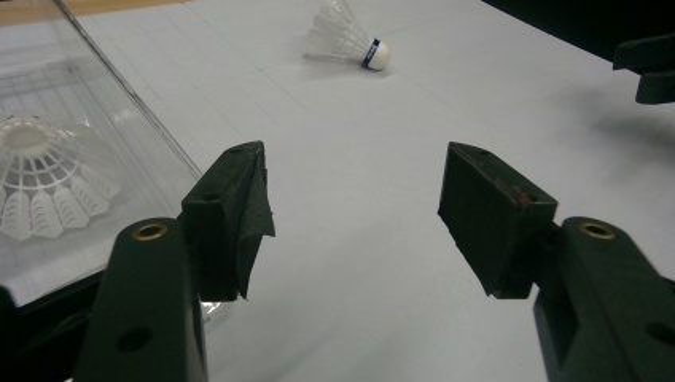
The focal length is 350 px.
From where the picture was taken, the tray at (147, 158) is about 8.8 in away.
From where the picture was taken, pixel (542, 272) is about 3.1 in away.
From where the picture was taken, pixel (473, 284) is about 7.9 in away.
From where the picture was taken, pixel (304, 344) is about 6.5 in away.
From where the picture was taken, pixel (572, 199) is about 10.3 in away.
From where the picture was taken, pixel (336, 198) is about 8.9 in away.
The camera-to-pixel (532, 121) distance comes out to 12.8 in.
